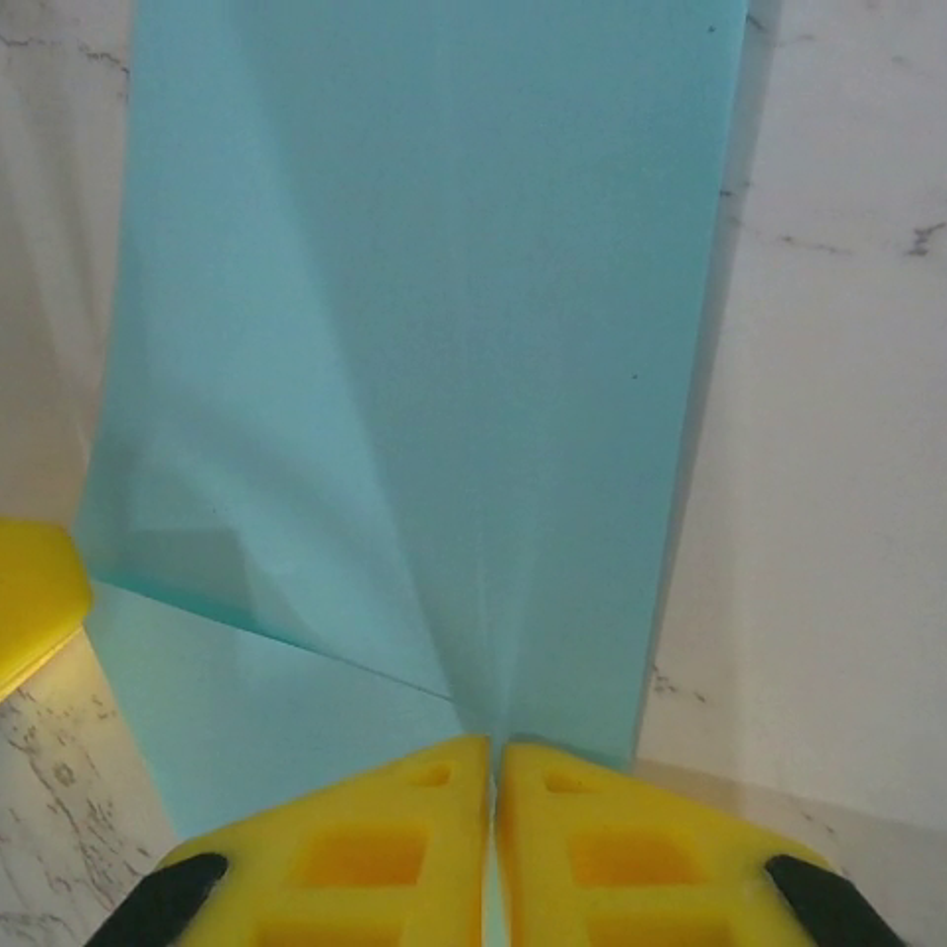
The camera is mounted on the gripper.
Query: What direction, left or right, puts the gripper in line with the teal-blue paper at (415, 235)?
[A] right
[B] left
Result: B
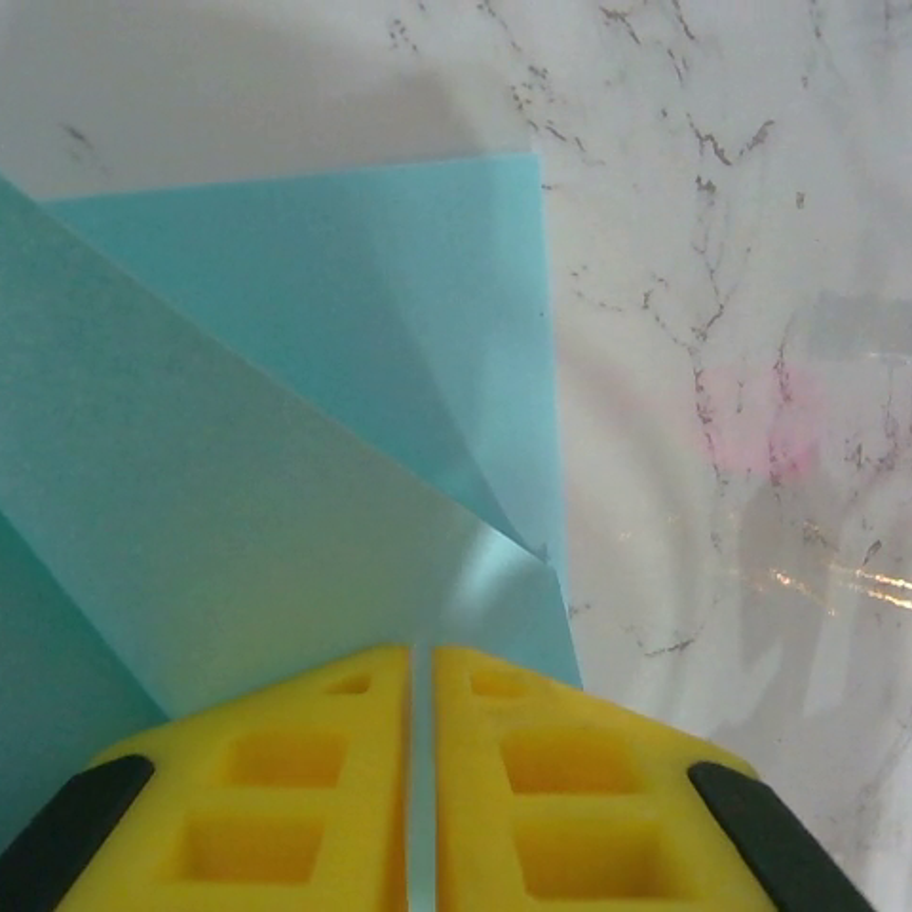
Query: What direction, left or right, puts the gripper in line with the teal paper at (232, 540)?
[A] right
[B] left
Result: B
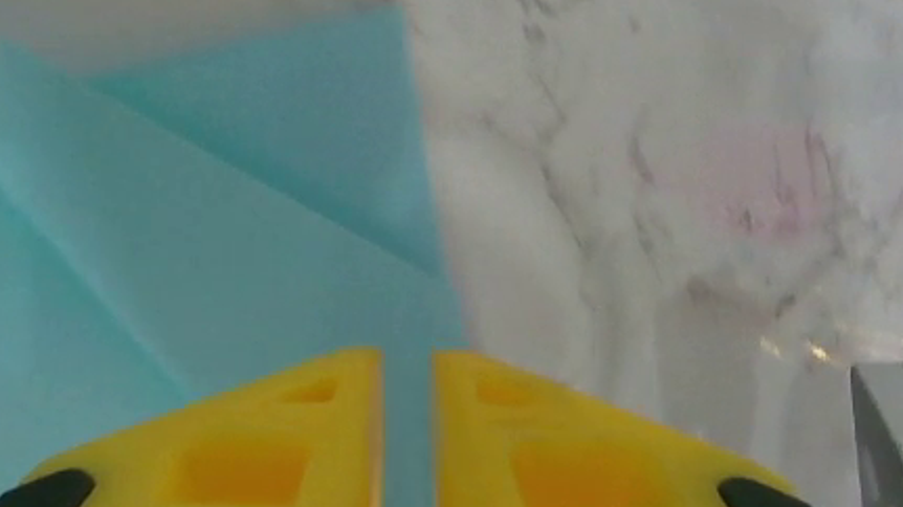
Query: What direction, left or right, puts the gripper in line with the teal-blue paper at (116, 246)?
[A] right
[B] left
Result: B
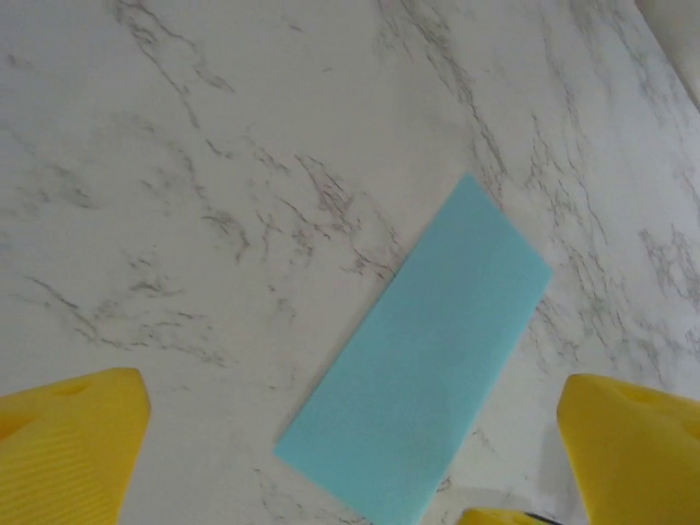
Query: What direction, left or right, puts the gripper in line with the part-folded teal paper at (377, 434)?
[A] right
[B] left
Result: A
